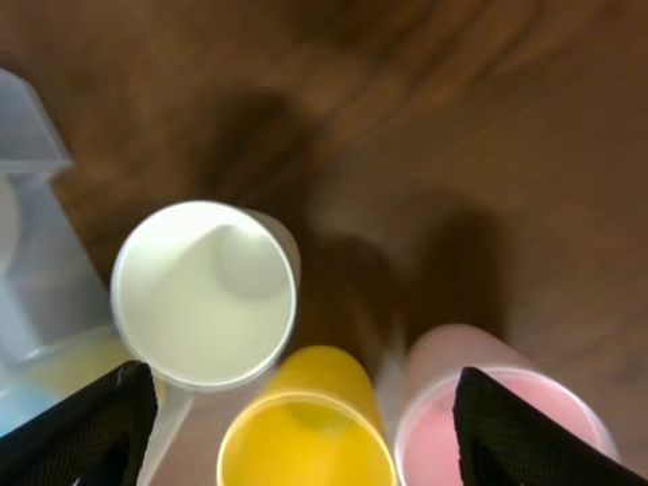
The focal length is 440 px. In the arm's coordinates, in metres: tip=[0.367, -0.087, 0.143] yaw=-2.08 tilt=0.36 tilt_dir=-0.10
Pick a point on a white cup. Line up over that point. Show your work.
White cup: at (204, 282)
Going straight down, the gripper lands at: (340, 277)
Gap right in the picture ≈ -0.074 m
Gap up in the picture ≈ -0.003 m
Picture right, in the arm's axes = (cos(yaw), sin(yaw)) = (cos(-2.08), sin(-2.08)) = (-0.487, -0.873)
Picture up, in the arm's axes = (-sin(yaw), cos(yaw)) = (0.873, -0.487)
Move = gap right × picture right + gap up × picture up = -0.074 × (-0.487, -0.873) + (-0.003) × (0.873, -0.487) = (0.033, 0.066) m
Goal = tip + move = (0.367, -0.087) + (0.033, 0.066) = (0.400, -0.021) m
Length of the move = √(0.033² + 0.066²) = 0.074 m
Lined up before moving (within 0.02 m)? 0.074 ≥ 0.02, so no
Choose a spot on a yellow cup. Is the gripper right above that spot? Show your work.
Yellow cup: at (304, 439)
Going straight down, the gripper lands at: (340, 277)
Gap right in the picture ≈ -0.019 m
Gap up in the picture ≈ -0.095 m
Picture right, in the arm's axes = (cos(yaw), sin(yaw)) = (cos(-2.08), sin(-2.08)) = (-0.487, -0.873)
Picture up, in the arm's axes = (-sin(yaw), cos(yaw)) = (0.873, -0.487)
Move = gap right × picture right + gap up × picture up = -0.019 × (-0.487, -0.873) + (-0.095) × (0.873, -0.487) = (-0.074, 0.063) m
Goal = tip + move = (0.367, -0.087) + (-0.074, 0.063) = (0.293, -0.024) m
Length of the move = √((-0.074)² + 0.063²) = 0.097 m
Lined up (within 0.02 m)? 0.097 ≥ 0.02, so no
